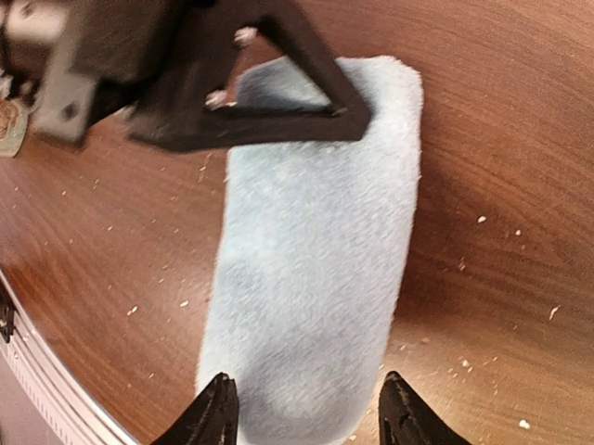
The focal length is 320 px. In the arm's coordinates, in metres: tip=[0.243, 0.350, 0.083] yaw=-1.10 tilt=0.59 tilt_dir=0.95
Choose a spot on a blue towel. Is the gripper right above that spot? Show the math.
Blue towel: at (314, 247)
Going straight down, the gripper lands at: (346, 336)
Gap right in the image ≈ -0.002 m
Gap up in the image ≈ 0.046 m
Image right, in the arm's axes = (cos(yaw), sin(yaw)) = (cos(-1.10), sin(-1.10)) = (0.454, -0.891)
Image up, in the arm's axes = (-sin(yaw), cos(yaw)) = (0.891, 0.454)
Move = gap right × image right + gap up × image up = -0.002 × (0.454, -0.891) + 0.046 × (0.891, 0.454) = (0.040, 0.023) m
Target = tip + move = (0.243, 0.350) + (0.040, 0.023) = (0.283, 0.373) m
Length of the move = √(0.040² + 0.023²) = 0.046 m
Lined up (within 0.02 m)? 0.046 ≥ 0.02, so no
